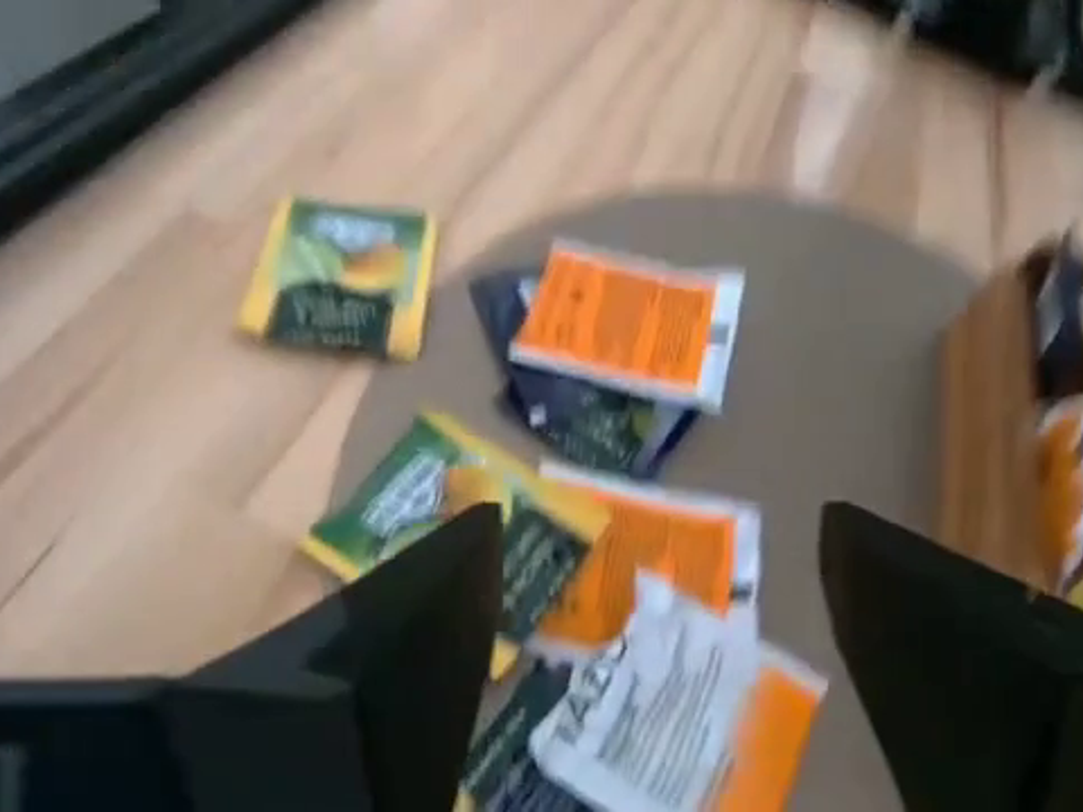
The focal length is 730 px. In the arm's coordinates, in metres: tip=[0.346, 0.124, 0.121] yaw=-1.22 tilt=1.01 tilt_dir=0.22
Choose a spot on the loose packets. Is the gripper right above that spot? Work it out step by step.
Loose packets: at (628, 328)
Going straight down, the gripper lands at: (547, 739)
Gap right in the picture ≈ 0.023 m
Gap up in the picture ≈ 0.149 m
Picture right, in the arm's axes = (cos(yaw), sin(yaw)) = (cos(-1.22), sin(-1.22)) = (0.344, -0.939)
Picture up, in the arm's axes = (-sin(yaw), cos(yaw)) = (0.939, 0.344)
Move = gap right × picture right + gap up × picture up = 0.023 × (0.344, -0.939) + 0.149 × (0.939, 0.344) = (0.148, 0.030) m
New position = tip + move = (0.346, 0.124) + (0.148, 0.030) = (0.494, 0.154) m
Length of the move = √(0.148² + 0.030²) = 0.151 m
Lined up (within 0.02 m)? 0.151 ≥ 0.02, so no
